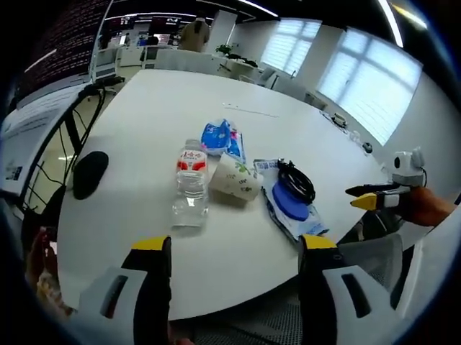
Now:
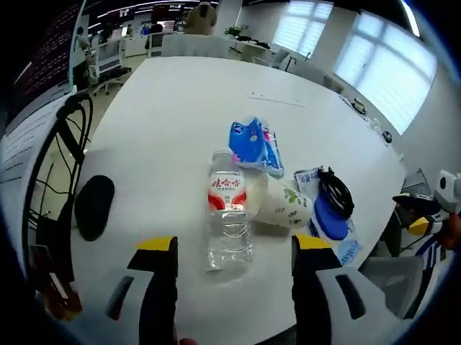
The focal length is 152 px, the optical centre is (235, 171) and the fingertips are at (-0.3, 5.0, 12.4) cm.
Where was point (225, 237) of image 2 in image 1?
[187, 198]
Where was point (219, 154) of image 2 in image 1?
[190, 140]
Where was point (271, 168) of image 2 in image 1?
[232, 155]
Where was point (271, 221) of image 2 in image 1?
[225, 187]
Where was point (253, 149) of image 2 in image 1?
[220, 142]
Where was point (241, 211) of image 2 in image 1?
[200, 173]
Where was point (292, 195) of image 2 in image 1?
[242, 167]
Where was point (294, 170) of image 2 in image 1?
[254, 159]
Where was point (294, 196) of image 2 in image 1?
[245, 168]
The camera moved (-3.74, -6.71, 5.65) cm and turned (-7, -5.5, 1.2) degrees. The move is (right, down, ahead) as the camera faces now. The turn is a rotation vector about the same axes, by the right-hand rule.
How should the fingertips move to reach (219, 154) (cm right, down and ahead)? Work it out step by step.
Match in image 1: (190, 140)
Lens distortion: small
Without the rotation = (190, 140) rotated by (7, 5.5, -1.2) degrees = (203, 122)
Shift in y = 122 − 154 = -32 px
Pixels from centre = 122 − 171 = -49 px
Depth = (focal length × move down − pixels from centre × move ahead) / shift = (152 × (-6.71) − (-49) × 5.65) / (-32) = (-1019.92 − (-276.85)) / (-32) = -743.07 / (-32) = 23.2 cm
Right of the camera = (x − centre x) × depth / focal length = (219 − 235) × 23.2 / 152 = -2.4 cm
Down from the camera = (y − centre y) × depth / focal length = (154 − 171) × 23.2 / 152 = -2.6 cm
Offset = (right, down, depth) − fingertips = (-2.4, -2.6, 23.2) − (-0.3, 5.0, 12.4) = (-2.1, -7.6, 10.8) cm
Between the fingers? no
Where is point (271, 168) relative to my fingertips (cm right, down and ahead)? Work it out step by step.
Match in image 1: (232, 155)
Lens distortion: small
Without the rotation = (232, 155) rotated by (7, 5.5, -1.2) degrees = (246, 136)
Shift in y = 136 − 168 = -32 px
Pixels from centre = 136 − 171 = -35 px
Depth = (focal length × move down − pixels from centre × move ahead) / shift = (152 × (-6.71) − (-35) × 5.65) / (-32) = (-1019.92 − (-197.75)) / (-32) = -822.17 / (-32) = 25.7 cm
Right of the camera ≈ 6.2 cm
Down from the camera ≈ -0.4 cm
Offset = (right, down, depth) − fingertips = (6.2, -0.4, 25.7) − (-0.3, 5.0, 12.4) = (6.5, -5.4, 13.3) cm
Between the fingers? no
